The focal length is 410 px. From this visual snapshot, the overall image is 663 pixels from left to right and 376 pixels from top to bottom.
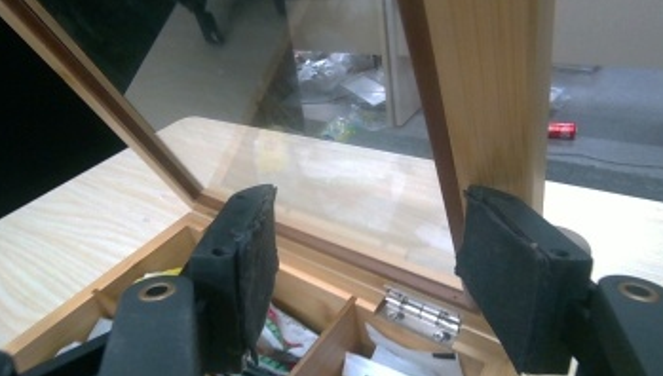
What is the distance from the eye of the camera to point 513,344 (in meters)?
0.078

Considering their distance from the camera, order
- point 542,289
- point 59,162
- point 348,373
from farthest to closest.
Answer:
point 59,162 > point 348,373 > point 542,289

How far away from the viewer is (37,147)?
2.733ft

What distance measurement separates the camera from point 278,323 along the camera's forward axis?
0.708 feet

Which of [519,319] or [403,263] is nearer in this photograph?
[519,319]

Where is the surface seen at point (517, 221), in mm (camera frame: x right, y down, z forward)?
(37, 6, 81)

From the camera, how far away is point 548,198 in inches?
13.98

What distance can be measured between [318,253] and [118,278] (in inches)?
4.92

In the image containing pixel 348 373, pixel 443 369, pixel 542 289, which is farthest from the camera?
pixel 348 373

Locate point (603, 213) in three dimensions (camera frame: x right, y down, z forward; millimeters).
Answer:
(219, 21, 331)

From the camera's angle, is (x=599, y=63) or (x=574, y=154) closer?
(x=599, y=63)

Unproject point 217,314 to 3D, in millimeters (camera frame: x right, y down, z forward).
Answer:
(-20, 22, 72)

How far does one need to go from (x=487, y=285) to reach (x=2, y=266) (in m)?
0.477

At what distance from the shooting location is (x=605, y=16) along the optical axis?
1.219 meters

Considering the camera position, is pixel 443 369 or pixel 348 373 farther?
pixel 348 373

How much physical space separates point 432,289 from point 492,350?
0.116 ft

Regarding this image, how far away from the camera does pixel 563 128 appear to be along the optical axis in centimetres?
153.5

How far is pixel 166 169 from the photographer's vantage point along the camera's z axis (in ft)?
0.867

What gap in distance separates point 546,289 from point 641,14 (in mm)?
1489

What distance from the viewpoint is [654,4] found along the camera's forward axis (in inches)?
45.15

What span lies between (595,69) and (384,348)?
2235 millimetres

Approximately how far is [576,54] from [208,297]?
1.555 metres

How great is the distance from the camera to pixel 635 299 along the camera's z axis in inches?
2.50
